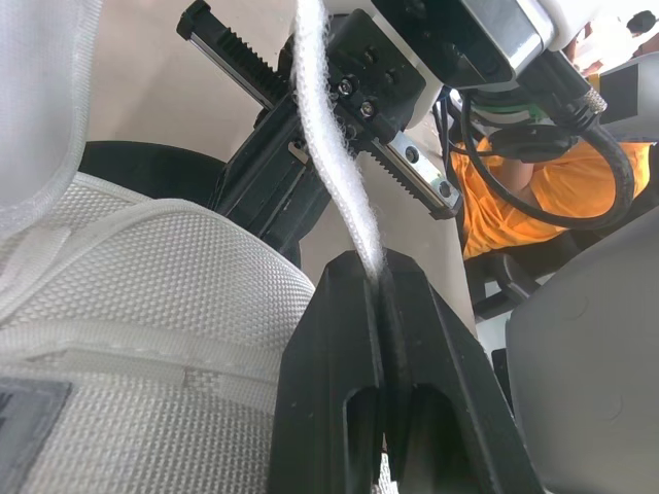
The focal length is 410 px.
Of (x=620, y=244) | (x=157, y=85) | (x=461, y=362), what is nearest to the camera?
(x=461, y=362)

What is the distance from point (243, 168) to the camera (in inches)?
4.91

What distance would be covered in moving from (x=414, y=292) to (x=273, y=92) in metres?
0.108

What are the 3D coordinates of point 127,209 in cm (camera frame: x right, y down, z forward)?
(-4.3, -0.8, 8.5)

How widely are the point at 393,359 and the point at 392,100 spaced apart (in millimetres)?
91

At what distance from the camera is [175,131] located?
17.7 centimetres

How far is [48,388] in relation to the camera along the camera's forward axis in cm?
6.2

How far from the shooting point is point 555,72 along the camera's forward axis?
0.110 meters

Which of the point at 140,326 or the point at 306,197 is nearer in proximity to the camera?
the point at 140,326

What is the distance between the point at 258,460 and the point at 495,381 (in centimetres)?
4.0

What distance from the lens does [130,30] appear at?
18.5cm

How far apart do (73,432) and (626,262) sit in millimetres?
297

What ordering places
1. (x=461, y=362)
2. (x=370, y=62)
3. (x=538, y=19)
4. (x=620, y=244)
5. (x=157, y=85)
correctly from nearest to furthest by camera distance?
(x=461, y=362)
(x=538, y=19)
(x=370, y=62)
(x=157, y=85)
(x=620, y=244)

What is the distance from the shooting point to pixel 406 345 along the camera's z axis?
0.062 m

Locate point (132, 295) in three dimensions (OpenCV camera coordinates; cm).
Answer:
(-3.7, 0.9, 7.5)

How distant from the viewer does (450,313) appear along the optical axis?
0.068m

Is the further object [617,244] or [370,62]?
[617,244]

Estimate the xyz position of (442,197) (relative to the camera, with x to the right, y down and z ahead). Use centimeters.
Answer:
(4.0, -1.8, 14.9)

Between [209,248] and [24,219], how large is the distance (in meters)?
0.034

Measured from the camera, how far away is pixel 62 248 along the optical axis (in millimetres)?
75

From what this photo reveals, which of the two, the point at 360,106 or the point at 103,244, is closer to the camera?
the point at 103,244

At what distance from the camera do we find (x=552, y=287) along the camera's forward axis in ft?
0.954

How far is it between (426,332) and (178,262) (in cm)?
5.1
